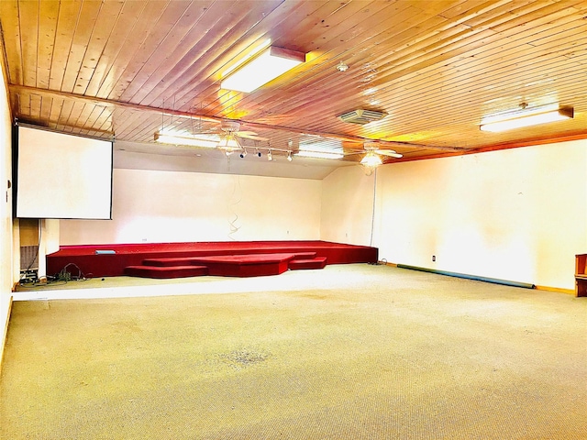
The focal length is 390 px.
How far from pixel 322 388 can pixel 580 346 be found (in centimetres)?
284

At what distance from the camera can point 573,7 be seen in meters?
2.55

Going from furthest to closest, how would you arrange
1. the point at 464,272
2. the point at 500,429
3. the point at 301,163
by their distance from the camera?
1. the point at 301,163
2. the point at 464,272
3. the point at 500,429

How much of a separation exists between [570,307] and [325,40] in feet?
17.2

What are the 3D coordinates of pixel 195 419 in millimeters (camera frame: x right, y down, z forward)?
(-604, 1234, 2426)

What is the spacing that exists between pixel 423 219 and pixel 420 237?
1.43 ft

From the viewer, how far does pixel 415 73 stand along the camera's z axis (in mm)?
3820

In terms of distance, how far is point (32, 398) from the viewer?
2.67 metres

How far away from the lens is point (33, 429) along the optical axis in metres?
2.28

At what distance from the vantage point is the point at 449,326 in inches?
180

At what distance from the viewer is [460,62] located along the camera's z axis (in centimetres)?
351

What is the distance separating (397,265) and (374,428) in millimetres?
7682

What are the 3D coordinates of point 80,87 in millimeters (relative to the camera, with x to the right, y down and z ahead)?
(-2366, -1471, 4352)

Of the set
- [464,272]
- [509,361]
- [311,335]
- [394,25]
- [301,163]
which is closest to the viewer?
[394,25]

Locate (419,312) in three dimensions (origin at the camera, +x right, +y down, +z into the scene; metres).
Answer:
(1.69, 1.23, 5.25)

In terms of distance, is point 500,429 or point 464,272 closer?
point 500,429

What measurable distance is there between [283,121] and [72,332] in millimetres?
3836

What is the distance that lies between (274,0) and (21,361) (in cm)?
346

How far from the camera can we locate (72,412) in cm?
248

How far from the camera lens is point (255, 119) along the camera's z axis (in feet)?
18.9

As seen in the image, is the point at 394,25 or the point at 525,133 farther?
the point at 525,133

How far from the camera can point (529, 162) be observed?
7.17m

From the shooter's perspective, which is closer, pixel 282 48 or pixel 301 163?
pixel 282 48
